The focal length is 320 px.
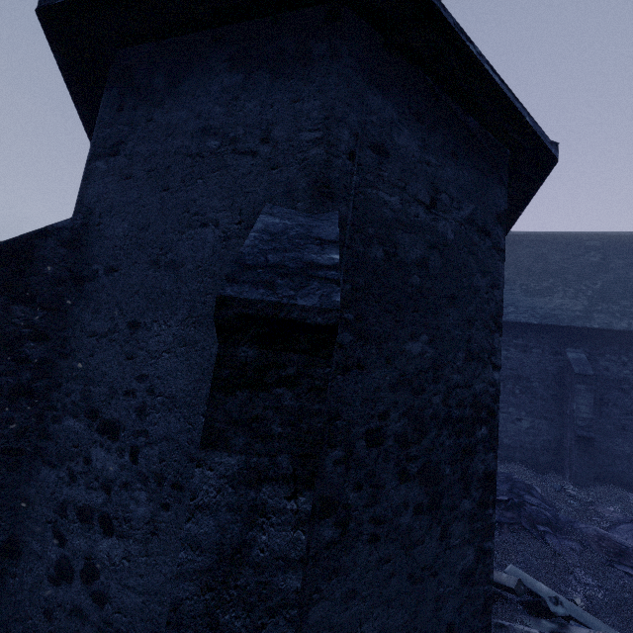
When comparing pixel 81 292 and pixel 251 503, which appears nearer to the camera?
pixel 251 503

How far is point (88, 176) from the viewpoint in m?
3.74

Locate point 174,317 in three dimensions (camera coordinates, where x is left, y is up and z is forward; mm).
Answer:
(1362, -14, 3037)

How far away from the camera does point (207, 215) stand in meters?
3.15

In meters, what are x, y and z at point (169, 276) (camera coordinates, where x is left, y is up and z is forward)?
(1.46, 0.40, 3.14)

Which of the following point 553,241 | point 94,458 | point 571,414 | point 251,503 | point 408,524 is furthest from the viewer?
point 553,241

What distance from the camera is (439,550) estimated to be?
348 cm

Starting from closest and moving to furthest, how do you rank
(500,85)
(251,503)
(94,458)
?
(251,503), (94,458), (500,85)

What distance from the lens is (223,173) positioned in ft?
10.5

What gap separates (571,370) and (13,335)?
59.0ft

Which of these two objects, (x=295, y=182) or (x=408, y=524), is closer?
(x=295, y=182)

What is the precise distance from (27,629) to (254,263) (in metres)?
3.98

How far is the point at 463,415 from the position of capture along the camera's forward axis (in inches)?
152

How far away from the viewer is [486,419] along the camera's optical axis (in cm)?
412

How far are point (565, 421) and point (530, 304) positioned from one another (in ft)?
18.4

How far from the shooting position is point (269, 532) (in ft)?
5.18

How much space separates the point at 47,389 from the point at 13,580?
5.83 feet

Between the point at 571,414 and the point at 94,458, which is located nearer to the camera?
the point at 94,458

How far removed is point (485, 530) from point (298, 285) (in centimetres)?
419

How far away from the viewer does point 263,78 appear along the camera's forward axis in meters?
3.26

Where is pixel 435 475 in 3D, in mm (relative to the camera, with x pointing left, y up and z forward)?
(-1324, -1763, 3516)

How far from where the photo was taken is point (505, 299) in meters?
16.4

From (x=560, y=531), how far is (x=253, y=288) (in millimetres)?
10281
